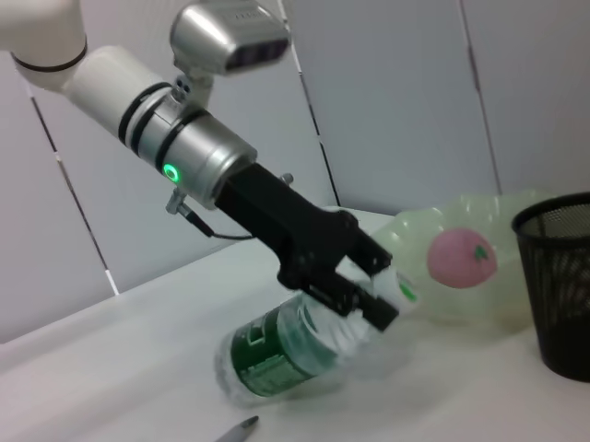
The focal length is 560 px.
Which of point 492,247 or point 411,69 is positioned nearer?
point 492,247

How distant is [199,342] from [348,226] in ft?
0.98

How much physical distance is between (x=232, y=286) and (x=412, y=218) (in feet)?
0.84

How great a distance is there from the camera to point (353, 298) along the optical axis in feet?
1.14

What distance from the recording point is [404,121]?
72.6 centimetres

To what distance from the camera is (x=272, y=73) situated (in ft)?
2.97

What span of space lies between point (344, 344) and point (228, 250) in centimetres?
52.8

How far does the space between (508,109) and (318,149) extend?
432 millimetres

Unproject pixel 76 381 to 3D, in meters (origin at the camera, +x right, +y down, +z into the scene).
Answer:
(-0.234, 0.167, 0.589)

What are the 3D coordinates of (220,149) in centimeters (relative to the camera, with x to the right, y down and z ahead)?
(-5.2, -4.7, 35.9)

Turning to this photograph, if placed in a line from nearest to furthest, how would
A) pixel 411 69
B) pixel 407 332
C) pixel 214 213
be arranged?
1. pixel 407 332
2. pixel 411 69
3. pixel 214 213

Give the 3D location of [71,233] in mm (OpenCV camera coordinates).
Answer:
(-332, 16, 813)

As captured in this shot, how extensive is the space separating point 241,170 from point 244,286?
14.63 inches

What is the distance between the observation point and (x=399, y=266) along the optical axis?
57.2 cm

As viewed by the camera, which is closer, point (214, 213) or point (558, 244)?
point (558, 244)

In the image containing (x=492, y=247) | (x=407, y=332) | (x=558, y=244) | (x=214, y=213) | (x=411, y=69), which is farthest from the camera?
(x=214, y=213)

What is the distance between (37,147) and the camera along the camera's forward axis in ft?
2.55

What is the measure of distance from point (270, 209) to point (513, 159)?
1.116 feet

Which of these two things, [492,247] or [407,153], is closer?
[492,247]

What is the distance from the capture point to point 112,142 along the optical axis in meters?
0.82

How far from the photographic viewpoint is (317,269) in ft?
1.12

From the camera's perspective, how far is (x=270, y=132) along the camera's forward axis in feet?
3.01

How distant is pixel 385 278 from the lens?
0.37 metres
